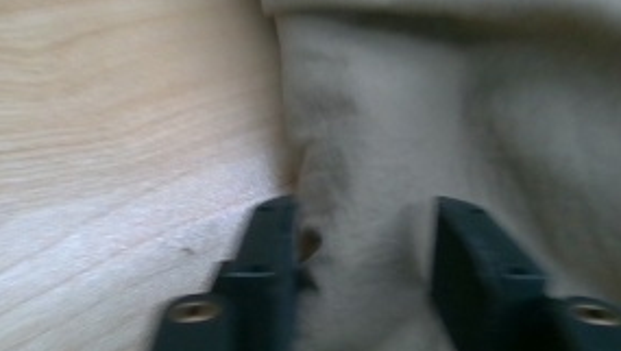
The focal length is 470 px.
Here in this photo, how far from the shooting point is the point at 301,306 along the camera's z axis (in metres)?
0.09

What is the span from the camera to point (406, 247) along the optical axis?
0.349 ft

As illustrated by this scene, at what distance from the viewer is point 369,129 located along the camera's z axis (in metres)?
0.12

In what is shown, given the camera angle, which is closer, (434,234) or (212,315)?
(212,315)

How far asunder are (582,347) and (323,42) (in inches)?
3.93

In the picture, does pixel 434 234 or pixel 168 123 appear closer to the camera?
pixel 434 234

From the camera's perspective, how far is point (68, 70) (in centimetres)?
13.1

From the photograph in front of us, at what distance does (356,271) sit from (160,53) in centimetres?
8.7

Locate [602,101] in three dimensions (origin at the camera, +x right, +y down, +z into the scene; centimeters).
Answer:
(8.5, -2.2, 13.8)

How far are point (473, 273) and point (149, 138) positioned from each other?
0.09 metres

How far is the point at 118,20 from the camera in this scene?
14.3 cm

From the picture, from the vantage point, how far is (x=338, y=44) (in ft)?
0.44

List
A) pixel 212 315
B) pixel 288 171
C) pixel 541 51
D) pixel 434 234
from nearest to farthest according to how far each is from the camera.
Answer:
pixel 212 315, pixel 434 234, pixel 288 171, pixel 541 51

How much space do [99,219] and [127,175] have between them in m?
0.01

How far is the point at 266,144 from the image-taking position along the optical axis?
132 millimetres

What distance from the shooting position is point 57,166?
4.62 inches

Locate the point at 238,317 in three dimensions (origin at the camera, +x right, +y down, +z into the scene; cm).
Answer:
(-1.1, 2.2, 7.1)

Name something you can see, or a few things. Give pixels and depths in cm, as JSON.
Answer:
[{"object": "shorts", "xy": [554, 112], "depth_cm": 13.6}]
